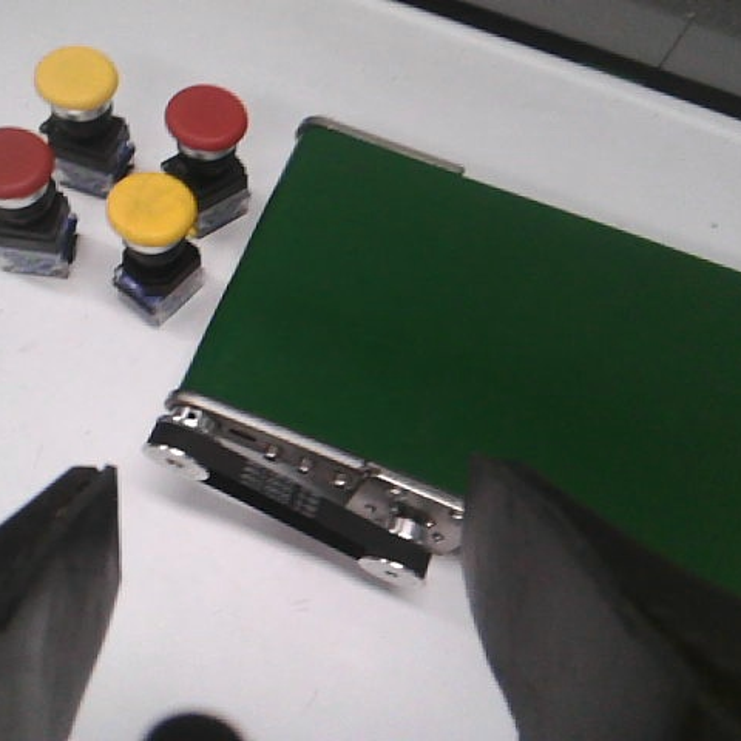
Query: 9 centimetres wide hole, the yellow button at column 76, row 76 pass or not
Result: Yes
Query: Find the depth of the red button at column 206, row 116.
Result: I'd say 34.8 centimetres.
Query: Grasp planning: width of the red button at column 206, row 116?
Result: Something like 3.7 centimetres.
Query: Looking at this photo, what's the depth of the yellow button at column 76, row 76?
Result: The depth is 35.0 centimetres.
